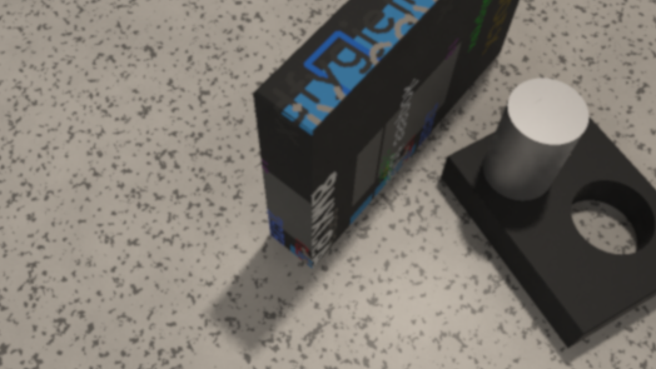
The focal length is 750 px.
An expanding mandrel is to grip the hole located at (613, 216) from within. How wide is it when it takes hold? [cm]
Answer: ~3.1 cm
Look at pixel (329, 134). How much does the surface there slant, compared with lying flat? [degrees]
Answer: ~90°
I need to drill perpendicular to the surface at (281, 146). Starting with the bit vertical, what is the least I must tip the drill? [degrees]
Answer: ~90°
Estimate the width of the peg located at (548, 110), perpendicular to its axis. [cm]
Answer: ~2.7 cm
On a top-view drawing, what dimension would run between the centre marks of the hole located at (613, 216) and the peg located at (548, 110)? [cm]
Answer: ~3.8 cm
